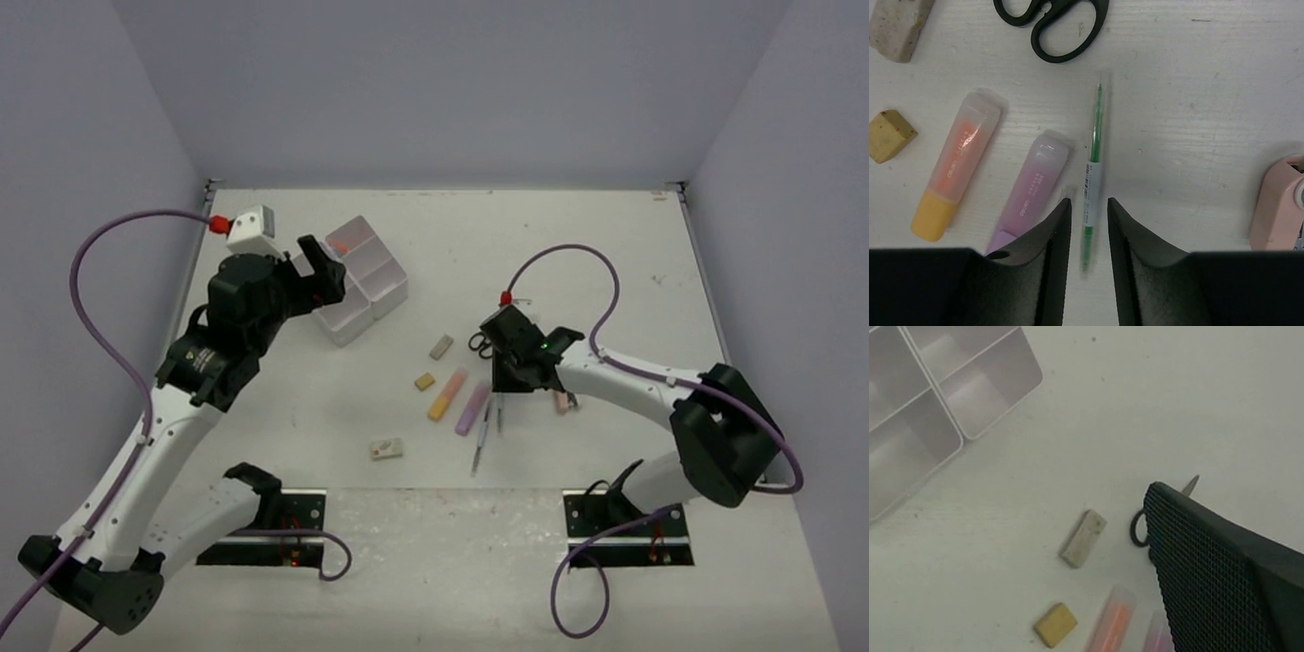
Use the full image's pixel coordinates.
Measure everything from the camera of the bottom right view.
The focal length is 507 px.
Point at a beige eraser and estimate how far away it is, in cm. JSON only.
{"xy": [1084, 539], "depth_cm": 46.5}
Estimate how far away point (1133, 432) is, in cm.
53.3
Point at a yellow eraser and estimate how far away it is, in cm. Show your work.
Location: (1057, 623)
Endpoints: (1040, 640), (1068, 611)
Apparent size = √((1068 - 1040)² + (640 - 611)²) = 40 px
True size ≈ 3.4 cm
Depth = focal length · true size / apparent size = 507 · 3.4 / 40 = 43.1 cm
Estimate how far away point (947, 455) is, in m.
0.40
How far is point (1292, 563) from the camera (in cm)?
8.8
